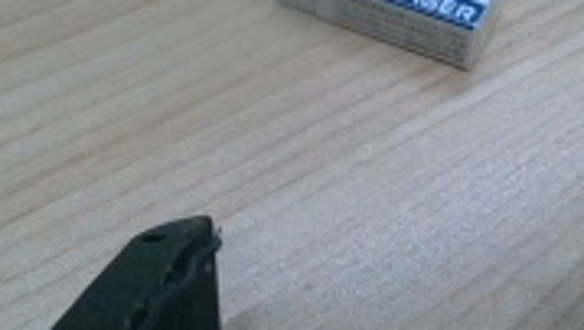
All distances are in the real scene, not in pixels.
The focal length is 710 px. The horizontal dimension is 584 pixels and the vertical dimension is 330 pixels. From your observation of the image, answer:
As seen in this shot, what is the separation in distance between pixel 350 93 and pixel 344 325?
4.6 cm

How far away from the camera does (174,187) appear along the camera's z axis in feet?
0.411

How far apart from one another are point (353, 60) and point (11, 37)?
0.226ft

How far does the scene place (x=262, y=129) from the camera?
0.131 m

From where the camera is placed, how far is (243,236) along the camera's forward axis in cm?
11.9

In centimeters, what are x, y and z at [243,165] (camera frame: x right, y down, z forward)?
(-0.8, 0.0, 12.7)

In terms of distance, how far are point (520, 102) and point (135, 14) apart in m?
0.079

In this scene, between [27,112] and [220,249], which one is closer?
[220,249]

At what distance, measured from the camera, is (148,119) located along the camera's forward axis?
135 mm

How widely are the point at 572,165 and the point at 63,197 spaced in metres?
0.089

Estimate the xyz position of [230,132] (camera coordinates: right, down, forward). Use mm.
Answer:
(-11, -6, 131)

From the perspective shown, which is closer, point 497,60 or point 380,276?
point 380,276

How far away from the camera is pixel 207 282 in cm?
8.6

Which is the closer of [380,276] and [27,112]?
[380,276]

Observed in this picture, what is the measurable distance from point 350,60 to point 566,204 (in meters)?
0.049

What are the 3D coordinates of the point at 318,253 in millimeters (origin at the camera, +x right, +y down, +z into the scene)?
(4, 15, 116)

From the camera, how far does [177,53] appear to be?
14.3cm

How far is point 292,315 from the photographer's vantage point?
0.360 ft

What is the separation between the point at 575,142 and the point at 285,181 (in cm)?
5.2

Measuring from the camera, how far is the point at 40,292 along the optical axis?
0.381 feet

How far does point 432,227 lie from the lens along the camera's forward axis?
11.6 centimetres
